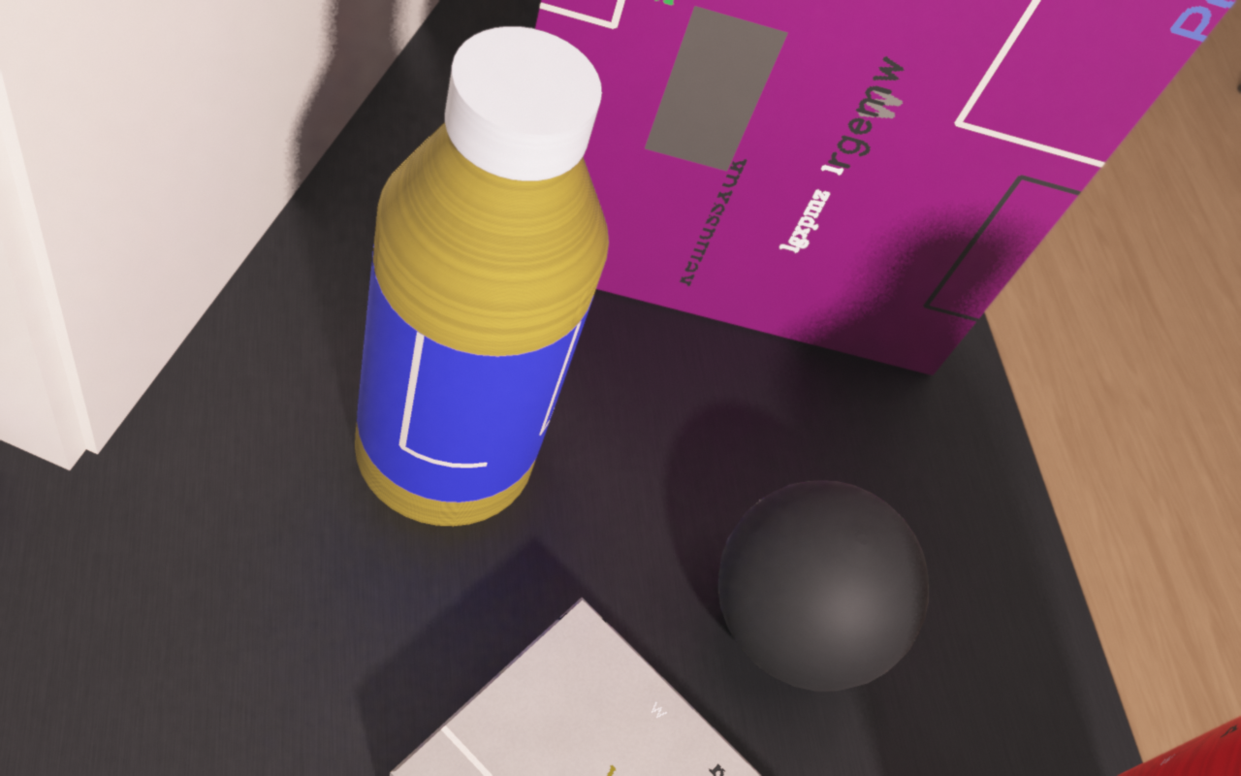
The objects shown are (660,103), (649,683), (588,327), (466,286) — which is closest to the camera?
(466,286)

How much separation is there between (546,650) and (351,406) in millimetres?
104

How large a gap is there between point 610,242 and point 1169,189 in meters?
1.589

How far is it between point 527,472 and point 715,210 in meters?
0.097

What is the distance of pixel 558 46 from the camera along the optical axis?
24.8 centimetres

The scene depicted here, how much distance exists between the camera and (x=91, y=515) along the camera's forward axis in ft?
1.061

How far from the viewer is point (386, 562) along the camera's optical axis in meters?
0.335

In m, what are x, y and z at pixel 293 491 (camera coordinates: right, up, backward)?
(-0.092, -0.029, -0.340)

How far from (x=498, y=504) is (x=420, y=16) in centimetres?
20.3

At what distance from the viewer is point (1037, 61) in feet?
1.006

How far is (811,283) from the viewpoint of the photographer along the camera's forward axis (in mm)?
387

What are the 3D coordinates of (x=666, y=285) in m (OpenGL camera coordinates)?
(0.015, 0.034, -0.398)

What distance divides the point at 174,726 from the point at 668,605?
0.444 feet

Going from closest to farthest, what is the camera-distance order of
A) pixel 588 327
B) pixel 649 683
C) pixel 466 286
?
pixel 466 286
pixel 649 683
pixel 588 327

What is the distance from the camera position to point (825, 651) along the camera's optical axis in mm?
306

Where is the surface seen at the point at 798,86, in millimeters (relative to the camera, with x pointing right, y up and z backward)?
(48, 81, -323)

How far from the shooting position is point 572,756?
11.34 inches

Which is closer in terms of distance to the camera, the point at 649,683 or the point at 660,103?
the point at 649,683

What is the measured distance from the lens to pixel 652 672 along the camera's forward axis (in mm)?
304

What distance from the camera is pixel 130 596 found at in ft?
1.031

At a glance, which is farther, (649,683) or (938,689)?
(938,689)

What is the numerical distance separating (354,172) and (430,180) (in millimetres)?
165

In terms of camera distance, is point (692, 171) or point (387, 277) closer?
point (387, 277)
